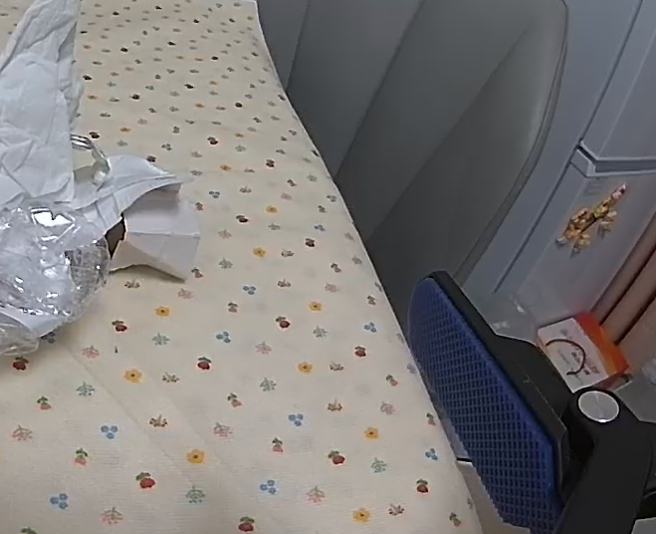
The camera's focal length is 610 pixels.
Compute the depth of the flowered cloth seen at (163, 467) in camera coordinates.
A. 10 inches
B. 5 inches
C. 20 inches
A
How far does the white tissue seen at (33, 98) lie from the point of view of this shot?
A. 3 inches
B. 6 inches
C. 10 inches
C
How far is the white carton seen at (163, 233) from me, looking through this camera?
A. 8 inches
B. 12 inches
B
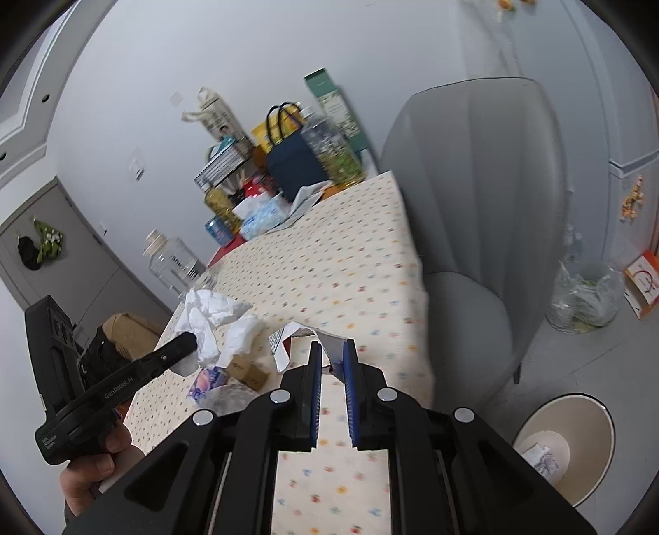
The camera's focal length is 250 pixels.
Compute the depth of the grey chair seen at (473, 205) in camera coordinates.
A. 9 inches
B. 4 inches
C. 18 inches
C
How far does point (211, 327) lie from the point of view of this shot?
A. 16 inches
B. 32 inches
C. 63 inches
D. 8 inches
D
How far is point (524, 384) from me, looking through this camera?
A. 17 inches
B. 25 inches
B
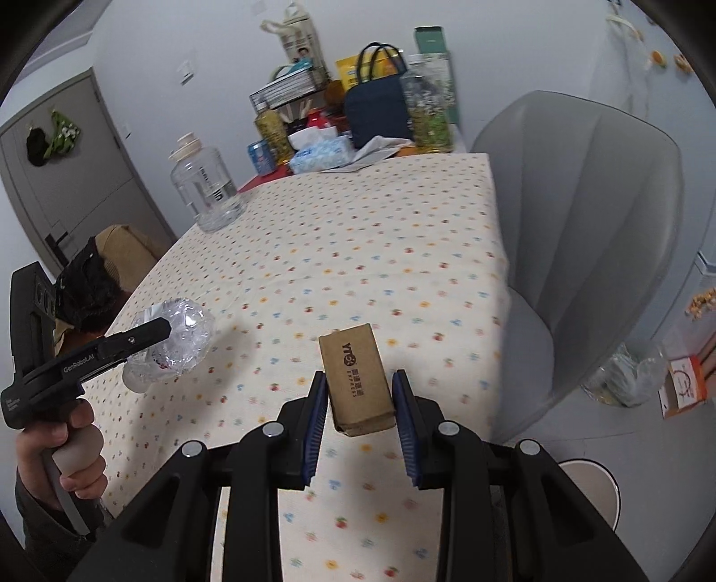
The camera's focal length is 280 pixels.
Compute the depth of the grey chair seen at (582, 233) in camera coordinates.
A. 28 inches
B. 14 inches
B
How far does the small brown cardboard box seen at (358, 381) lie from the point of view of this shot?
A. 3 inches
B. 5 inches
B
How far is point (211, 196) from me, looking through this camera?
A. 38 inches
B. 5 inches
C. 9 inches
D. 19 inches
D
